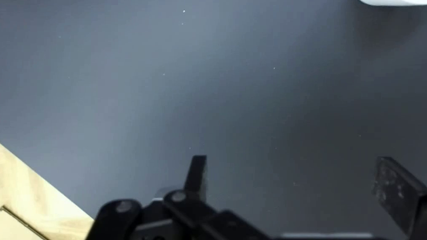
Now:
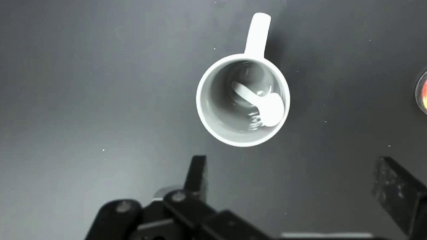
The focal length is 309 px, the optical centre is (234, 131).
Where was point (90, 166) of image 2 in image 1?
[162, 26]
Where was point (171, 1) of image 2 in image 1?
out of view
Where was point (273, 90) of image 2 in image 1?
out of view
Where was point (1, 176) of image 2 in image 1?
[53, 13]
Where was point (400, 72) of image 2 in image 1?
out of view
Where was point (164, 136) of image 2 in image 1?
[260, 11]
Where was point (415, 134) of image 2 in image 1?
out of view
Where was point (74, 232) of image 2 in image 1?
[117, 101]
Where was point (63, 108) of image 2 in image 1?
out of view
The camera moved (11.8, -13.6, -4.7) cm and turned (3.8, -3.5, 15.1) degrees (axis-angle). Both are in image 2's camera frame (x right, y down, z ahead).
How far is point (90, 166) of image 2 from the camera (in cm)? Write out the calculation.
Match in image 1: (162, 26)
Lens distortion: small
Corrected for the turn = (162, 26) rotated by (-3.8, 3.5, -15.1) degrees = (161, 69)
Parallax in y = 69 - 166 = -97 px
Pixels from centre = 69 - 131 = -62 px
Depth = (focal length · move down - pixels from centre · move ahead) / parallax = (309 · (-13.6) - (-62) · (-4.7)) / (-97) = (-4202.4 - 291.4) / (-97) = -4493.8 / (-97) = 46.3 cm
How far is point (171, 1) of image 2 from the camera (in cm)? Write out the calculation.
Match in image 1: out of view, so can't triangulate
Depth ≈ 38.4 cm
